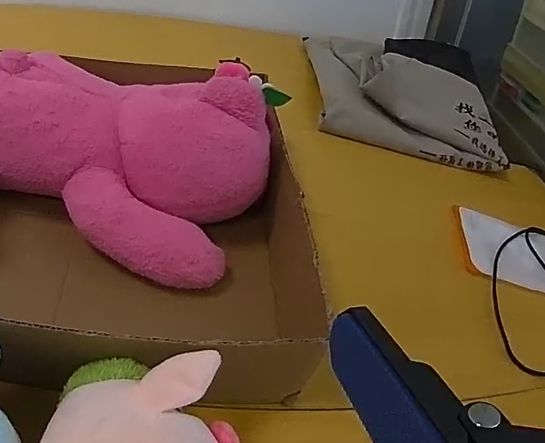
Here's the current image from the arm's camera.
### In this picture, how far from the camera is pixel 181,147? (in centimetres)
35.8

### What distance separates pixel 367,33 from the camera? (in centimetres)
95.9

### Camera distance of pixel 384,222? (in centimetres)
51.8

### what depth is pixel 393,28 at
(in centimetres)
96.1

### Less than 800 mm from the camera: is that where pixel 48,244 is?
Yes.

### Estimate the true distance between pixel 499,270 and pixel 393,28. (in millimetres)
646

